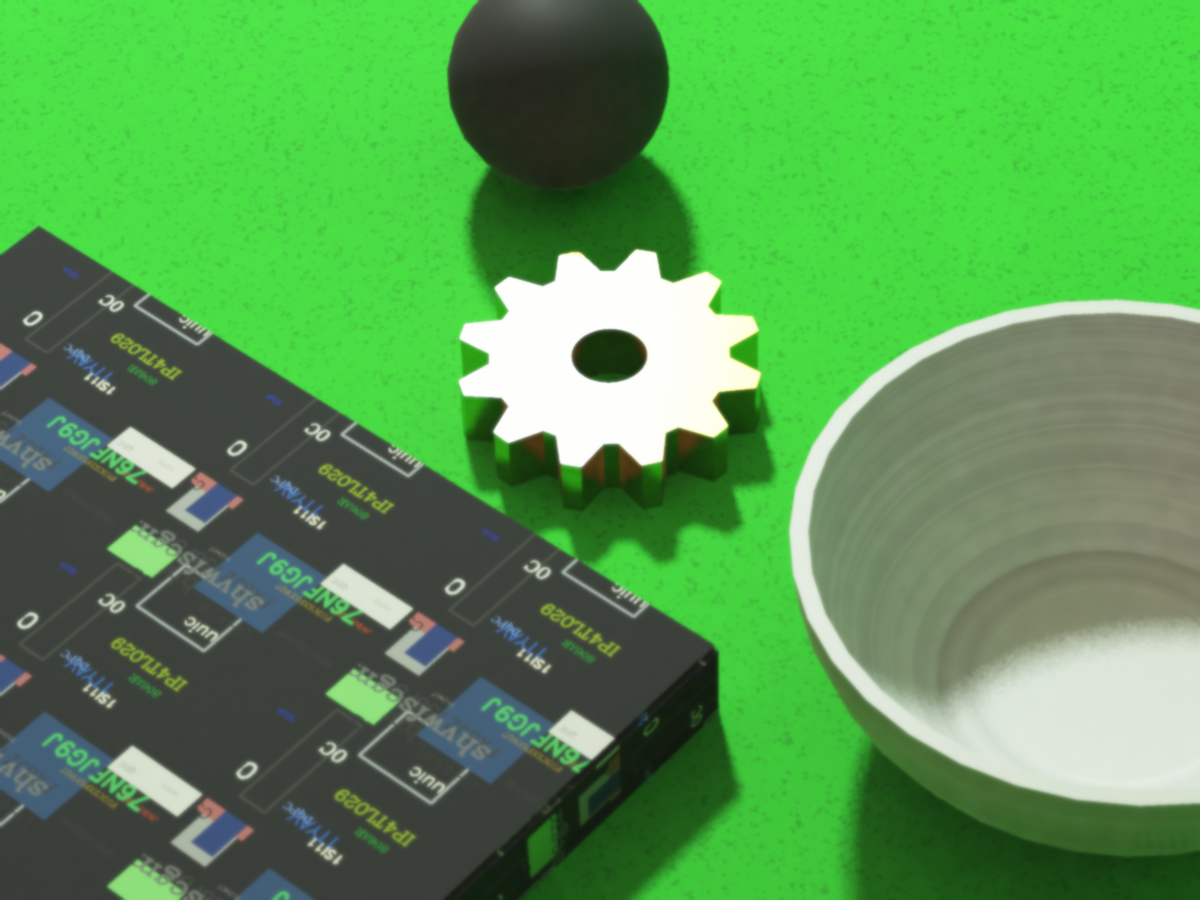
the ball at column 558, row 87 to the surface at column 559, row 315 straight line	0.044 m
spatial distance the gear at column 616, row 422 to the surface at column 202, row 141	0.122 m
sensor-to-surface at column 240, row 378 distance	0.734 m
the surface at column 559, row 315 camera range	0.750 m
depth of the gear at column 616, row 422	0.731 m
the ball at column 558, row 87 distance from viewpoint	0.760 m
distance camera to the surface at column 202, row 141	0.803 m
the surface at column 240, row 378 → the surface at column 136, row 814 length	0.100 m
